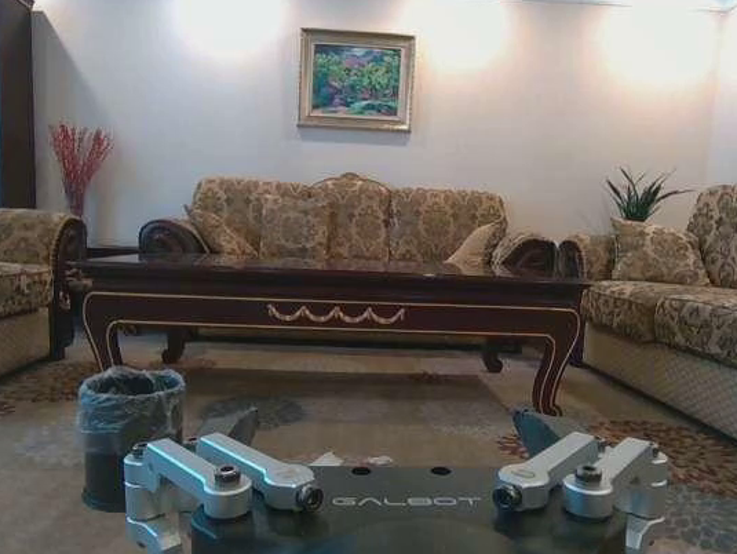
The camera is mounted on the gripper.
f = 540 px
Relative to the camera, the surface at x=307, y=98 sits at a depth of 378.8 centimetres.
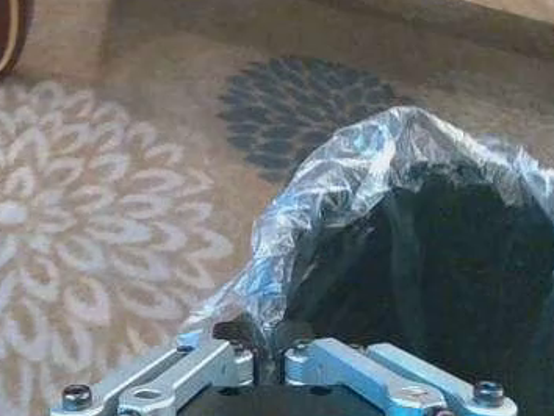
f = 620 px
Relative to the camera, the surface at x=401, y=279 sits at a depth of 25.4 centimetres.
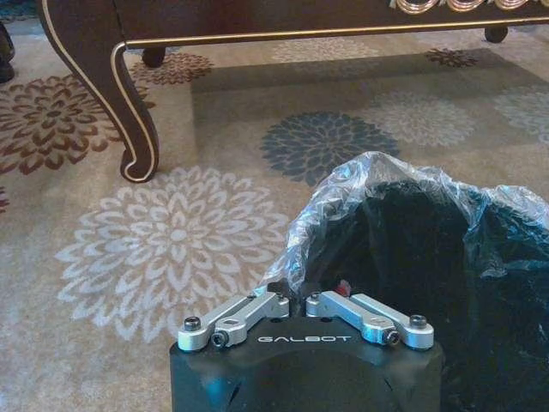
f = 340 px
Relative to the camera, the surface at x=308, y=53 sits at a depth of 142.1 centimetres.
